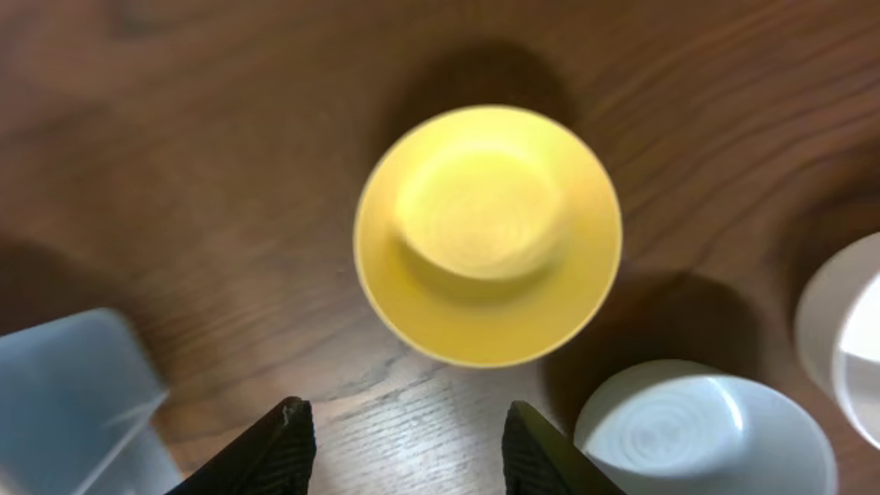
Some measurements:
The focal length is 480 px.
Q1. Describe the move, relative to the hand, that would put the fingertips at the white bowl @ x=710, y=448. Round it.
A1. Move 18 cm right, 14 cm down and 14 cm forward.

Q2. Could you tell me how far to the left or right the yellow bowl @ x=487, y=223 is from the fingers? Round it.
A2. Probably 4 cm right.

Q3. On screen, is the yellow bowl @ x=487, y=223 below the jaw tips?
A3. No.

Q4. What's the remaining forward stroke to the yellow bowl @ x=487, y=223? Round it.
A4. 17 cm.

